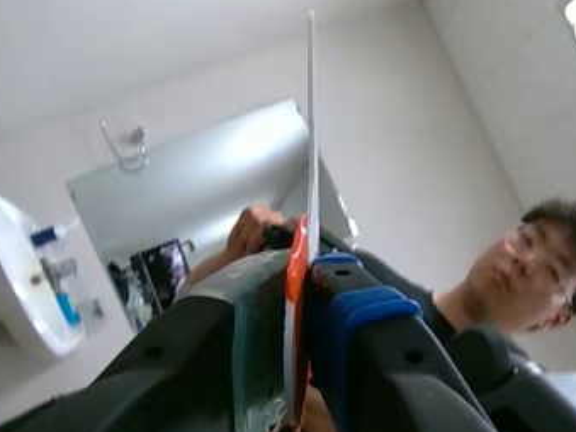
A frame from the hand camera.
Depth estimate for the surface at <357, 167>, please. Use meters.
2.41
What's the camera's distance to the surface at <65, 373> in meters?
2.22
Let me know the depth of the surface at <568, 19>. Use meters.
1.78
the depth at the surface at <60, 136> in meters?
2.41
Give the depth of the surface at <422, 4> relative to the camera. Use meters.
2.51
